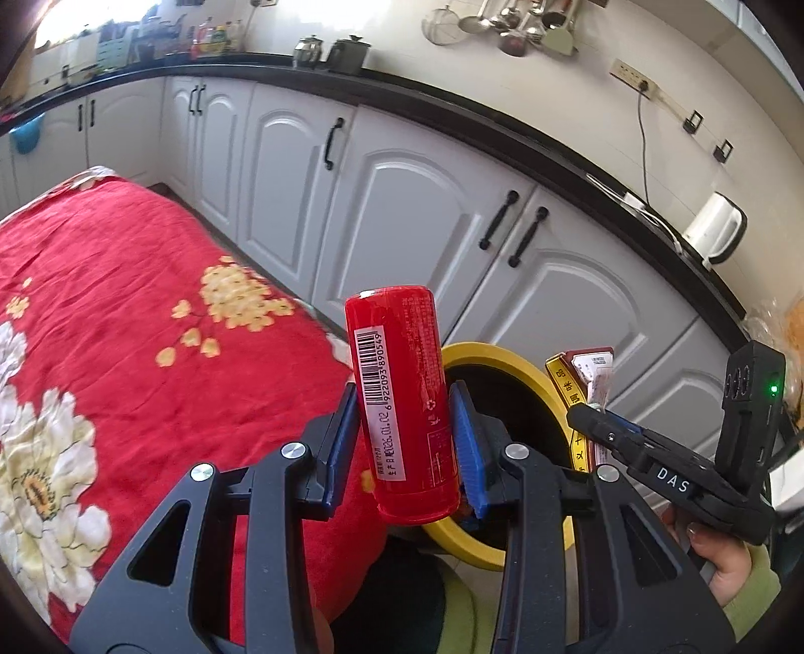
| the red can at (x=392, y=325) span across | 1.2 in |
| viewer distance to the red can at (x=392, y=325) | 4.1 in |
